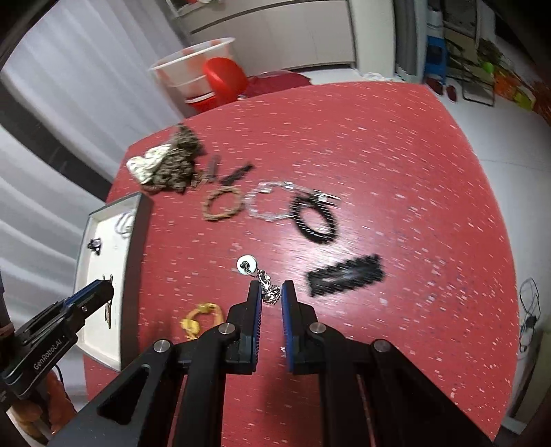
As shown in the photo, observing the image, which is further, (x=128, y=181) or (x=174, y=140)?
(x=128, y=181)

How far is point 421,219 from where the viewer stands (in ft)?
0.647

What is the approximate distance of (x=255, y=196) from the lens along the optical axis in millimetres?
269

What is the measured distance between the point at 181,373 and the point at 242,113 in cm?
41.2

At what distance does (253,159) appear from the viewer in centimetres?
29.7

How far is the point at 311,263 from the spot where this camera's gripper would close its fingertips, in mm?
99

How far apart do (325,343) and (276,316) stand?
0.494 feet

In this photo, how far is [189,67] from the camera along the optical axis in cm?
69.5

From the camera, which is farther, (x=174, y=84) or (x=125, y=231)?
(x=174, y=84)

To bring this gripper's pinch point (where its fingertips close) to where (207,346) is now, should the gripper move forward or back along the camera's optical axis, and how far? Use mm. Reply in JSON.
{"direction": "back", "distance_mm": 66}

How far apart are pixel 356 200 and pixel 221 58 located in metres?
0.868

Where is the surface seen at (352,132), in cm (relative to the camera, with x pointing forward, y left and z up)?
(26.8, -12.1, 15.0)

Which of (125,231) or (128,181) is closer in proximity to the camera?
(125,231)

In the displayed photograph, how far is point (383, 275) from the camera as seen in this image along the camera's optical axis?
0.187 metres

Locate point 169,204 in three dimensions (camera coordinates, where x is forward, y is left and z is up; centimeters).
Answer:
(31.6, 16.3, 5.0)

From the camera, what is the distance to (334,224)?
0.708ft

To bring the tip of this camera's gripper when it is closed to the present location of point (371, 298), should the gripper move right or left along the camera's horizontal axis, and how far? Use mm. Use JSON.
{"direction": "right", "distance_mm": 100}

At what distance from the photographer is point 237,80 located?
70.0 cm

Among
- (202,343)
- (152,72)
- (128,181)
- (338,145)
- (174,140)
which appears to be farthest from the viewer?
(152,72)

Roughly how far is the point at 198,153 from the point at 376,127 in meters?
0.299

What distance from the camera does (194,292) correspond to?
24.4 centimetres

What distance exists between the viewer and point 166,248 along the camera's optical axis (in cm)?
28.3

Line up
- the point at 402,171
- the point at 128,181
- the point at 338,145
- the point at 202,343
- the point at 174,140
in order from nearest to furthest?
the point at 202,343 → the point at 402,171 → the point at 338,145 → the point at 174,140 → the point at 128,181

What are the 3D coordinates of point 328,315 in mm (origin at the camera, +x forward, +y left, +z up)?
(193, -58, -80)

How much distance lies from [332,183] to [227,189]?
0.456 feet

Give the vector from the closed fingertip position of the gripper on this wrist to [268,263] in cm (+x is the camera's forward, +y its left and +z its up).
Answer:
(10.2, 0.2, 0.5)

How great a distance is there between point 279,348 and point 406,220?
19.6cm
